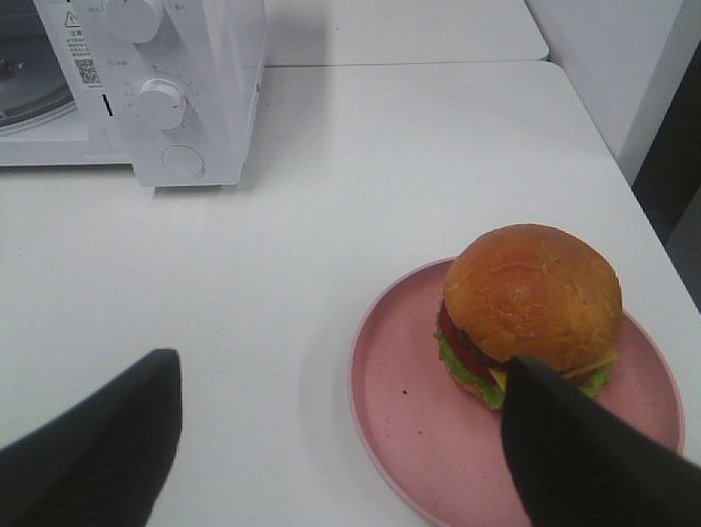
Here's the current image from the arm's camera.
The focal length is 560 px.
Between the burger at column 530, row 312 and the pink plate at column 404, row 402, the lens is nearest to the burger.
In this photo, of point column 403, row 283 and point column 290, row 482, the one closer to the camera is point column 290, row 482.
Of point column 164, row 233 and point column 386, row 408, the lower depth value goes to point column 386, row 408.
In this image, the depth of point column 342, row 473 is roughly 35.1 centimetres.
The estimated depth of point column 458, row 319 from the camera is 35.8 centimetres.
